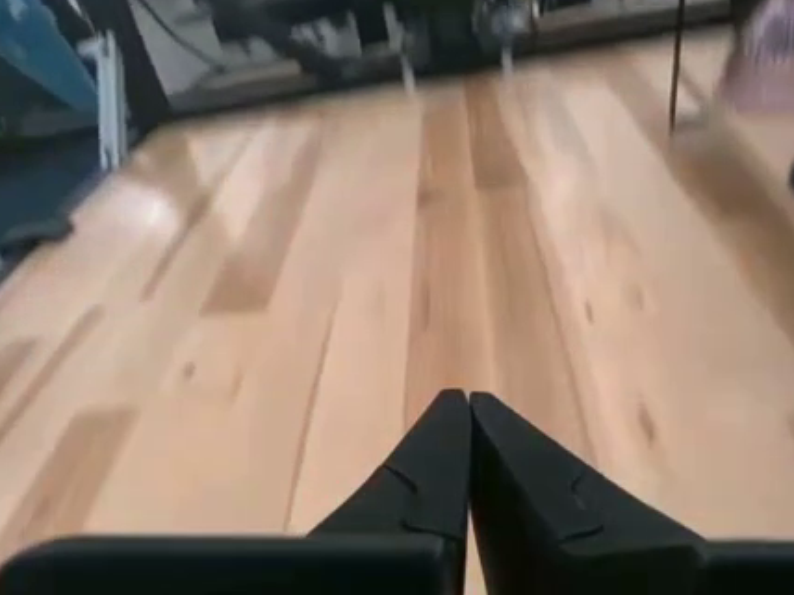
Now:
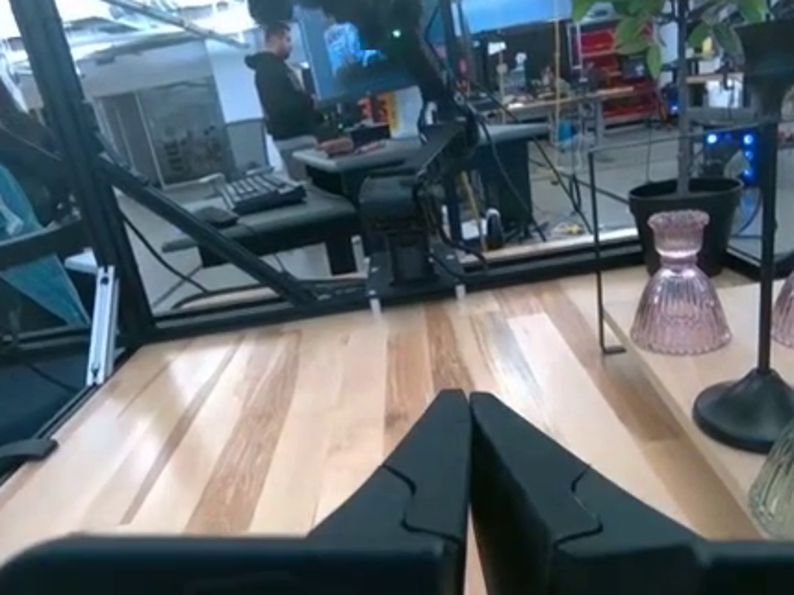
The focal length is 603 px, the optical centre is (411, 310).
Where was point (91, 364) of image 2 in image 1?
[103, 144]
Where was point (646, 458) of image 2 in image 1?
[718, 241]
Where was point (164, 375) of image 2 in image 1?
[182, 157]
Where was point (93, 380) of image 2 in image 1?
[107, 162]
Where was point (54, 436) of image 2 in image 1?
[70, 218]
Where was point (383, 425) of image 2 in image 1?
[414, 207]
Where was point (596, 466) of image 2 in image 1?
[658, 246]
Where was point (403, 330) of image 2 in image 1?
[440, 106]
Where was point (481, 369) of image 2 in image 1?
[528, 145]
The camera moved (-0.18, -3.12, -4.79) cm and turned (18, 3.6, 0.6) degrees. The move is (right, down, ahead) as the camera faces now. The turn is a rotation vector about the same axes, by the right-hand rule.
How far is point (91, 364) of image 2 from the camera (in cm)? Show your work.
Match in image 1: (103, 144)
Lens distortion: small
With the camera's turn undone = (103, 144) rotated by (-18, -3.6, -0.6) degrees = (65, 339)
Parallax in x = 65 - 91 = -26 px
Pixels from centre = 65 - 411 = -346 px
Depth = (focal length * move right - pixels from centre * move ahead) / parallax = (603 * (-0.18) - (-346) * (-4.79)) / (-26) = (-108.54 - 1657.34) / (-26) = -1765.88 / (-26) = 67.9 cm
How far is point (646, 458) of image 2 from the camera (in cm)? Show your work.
Match in image 1: (718, 241)
Lens distortion: small
With the camera's turn undone = (718, 241) rotated by (-18, -3.6, -0.6) degrees = (675, 429)
Parallax in x = 675 - 646 = 29 px
Pixels from centre = 675 - 411 = 264 px
Depth = (focal length * move right - pixels from centre * move ahead) / parallax = (603 * (-0.18) - 264 * (-4.79)) / 29 = (-108.54 - (-1264.56)) / 29 = 1156.02 / 29 = 39.9 cm
